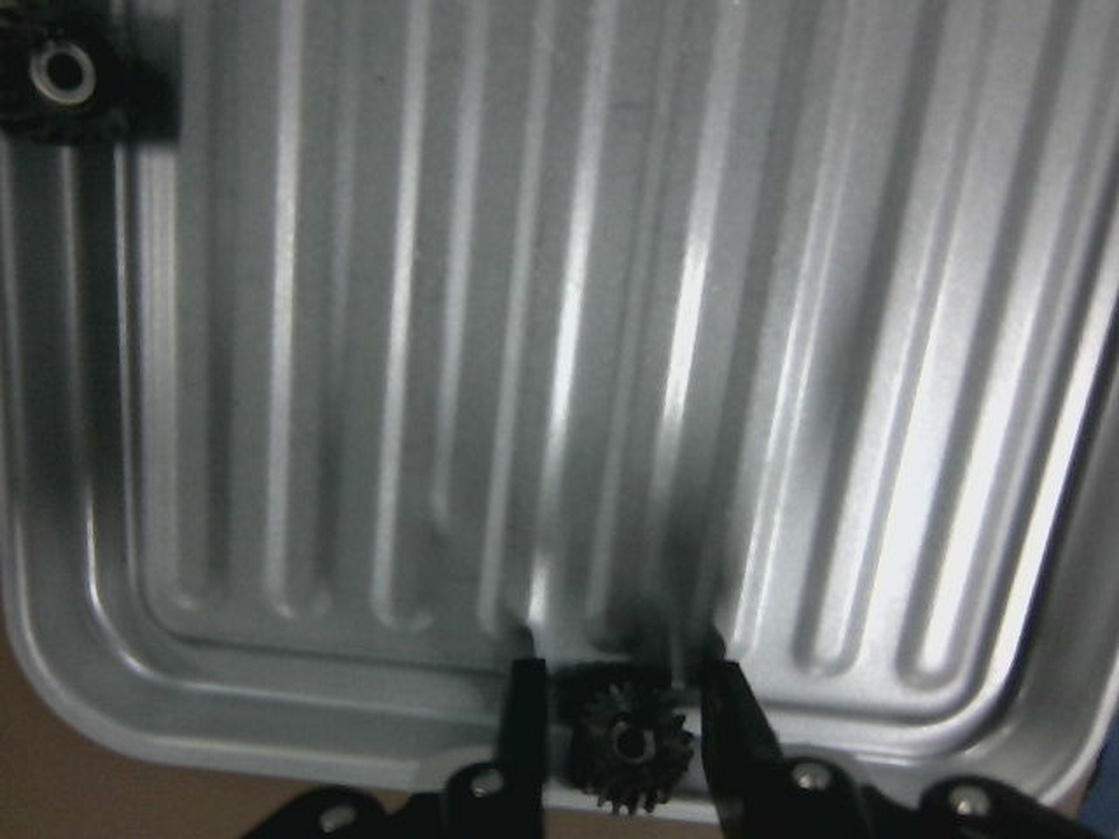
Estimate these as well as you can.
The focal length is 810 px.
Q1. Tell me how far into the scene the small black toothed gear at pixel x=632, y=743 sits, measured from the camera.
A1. approximately 15.0 cm

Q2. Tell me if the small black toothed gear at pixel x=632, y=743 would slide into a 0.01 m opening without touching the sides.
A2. no

